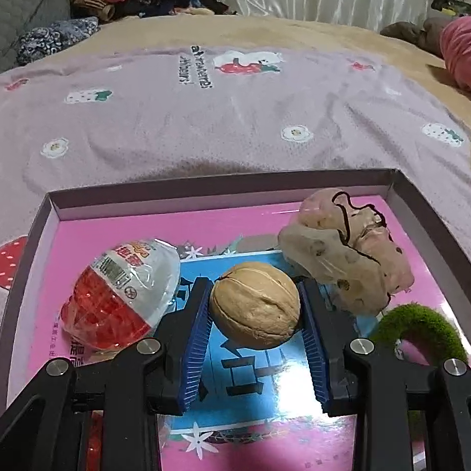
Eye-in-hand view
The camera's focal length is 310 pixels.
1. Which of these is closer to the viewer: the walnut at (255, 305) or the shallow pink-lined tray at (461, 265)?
The walnut
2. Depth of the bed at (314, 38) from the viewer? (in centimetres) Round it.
89 cm
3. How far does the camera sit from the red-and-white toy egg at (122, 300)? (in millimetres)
136 mm
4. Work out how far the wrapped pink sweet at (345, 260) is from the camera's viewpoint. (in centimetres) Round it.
16 cm
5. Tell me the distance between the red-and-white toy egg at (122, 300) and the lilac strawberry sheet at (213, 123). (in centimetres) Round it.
25 cm
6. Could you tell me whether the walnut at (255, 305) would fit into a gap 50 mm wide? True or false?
True
